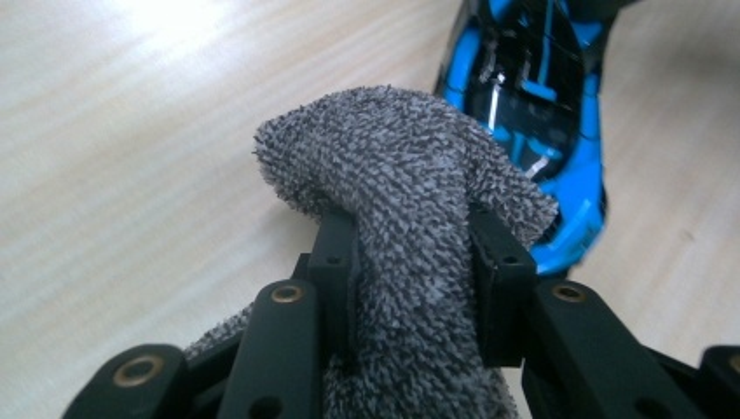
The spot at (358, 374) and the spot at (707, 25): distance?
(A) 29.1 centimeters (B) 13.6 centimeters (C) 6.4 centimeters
(A) 29.1 centimeters
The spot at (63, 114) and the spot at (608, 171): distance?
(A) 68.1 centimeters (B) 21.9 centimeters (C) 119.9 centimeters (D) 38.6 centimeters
(B) 21.9 centimeters
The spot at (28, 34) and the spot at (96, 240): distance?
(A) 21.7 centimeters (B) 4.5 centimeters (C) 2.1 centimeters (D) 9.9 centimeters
(D) 9.9 centimeters
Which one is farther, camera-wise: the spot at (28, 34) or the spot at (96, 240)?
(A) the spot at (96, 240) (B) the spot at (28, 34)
(B) the spot at (28, 34)
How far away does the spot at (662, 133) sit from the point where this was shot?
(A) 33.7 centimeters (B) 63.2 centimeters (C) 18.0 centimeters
(C) 18.0 centimeters
